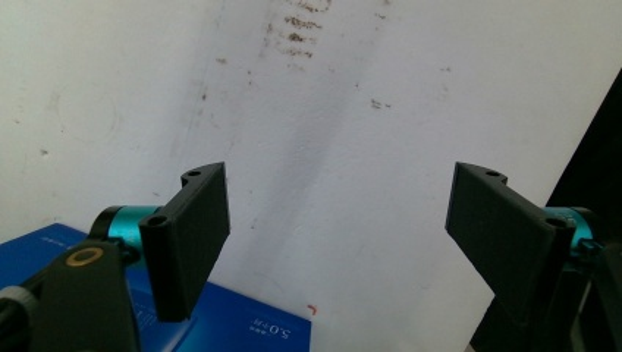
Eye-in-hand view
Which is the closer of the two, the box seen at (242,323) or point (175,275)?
Point (175,275) is closer.
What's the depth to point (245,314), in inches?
Estimated at 10.5 inches.
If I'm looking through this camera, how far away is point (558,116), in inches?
I'd say 9.9 inches.
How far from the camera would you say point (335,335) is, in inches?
That's 11.6 inches.
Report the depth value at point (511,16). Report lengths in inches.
The camera is 9.3 inches from point (511,16).
